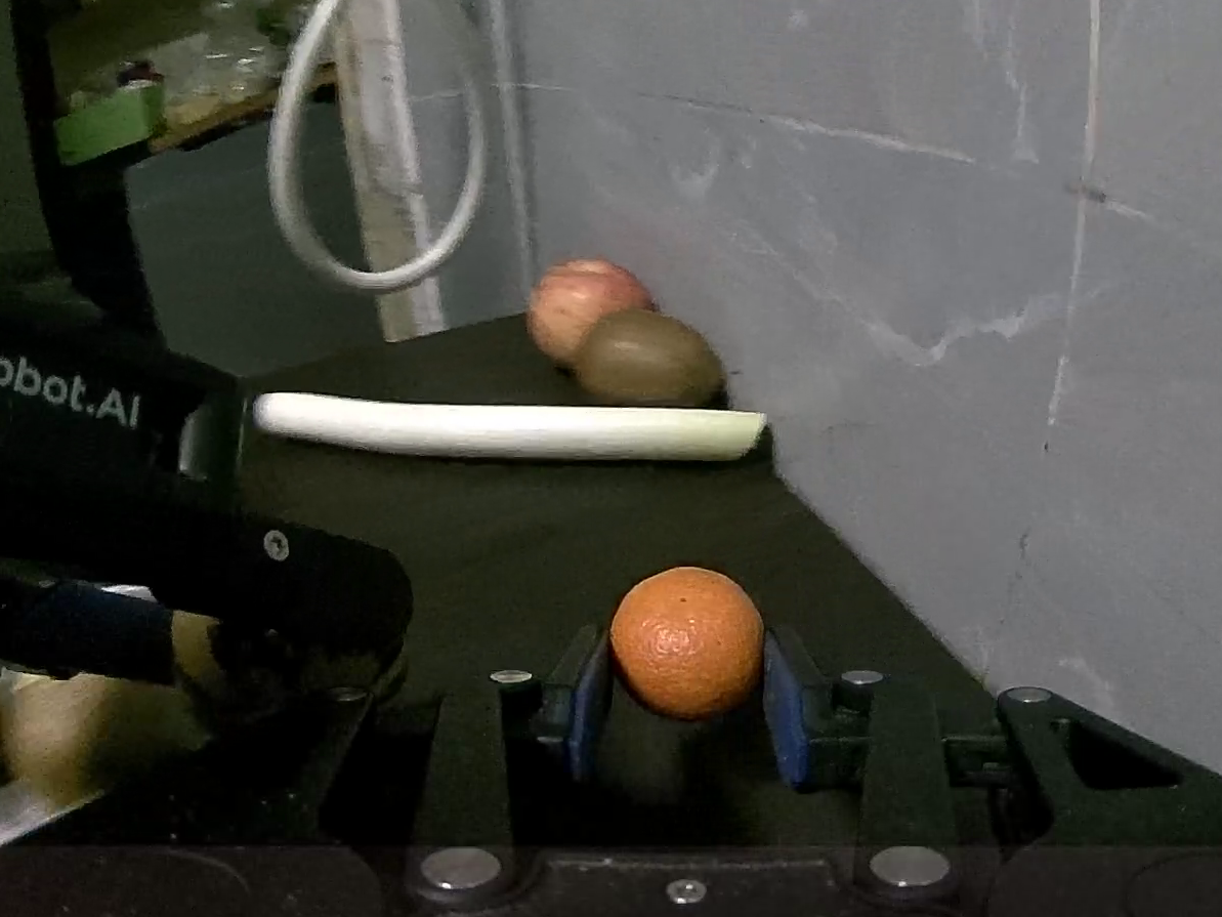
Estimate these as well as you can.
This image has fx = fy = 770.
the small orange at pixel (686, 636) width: 2.9cm
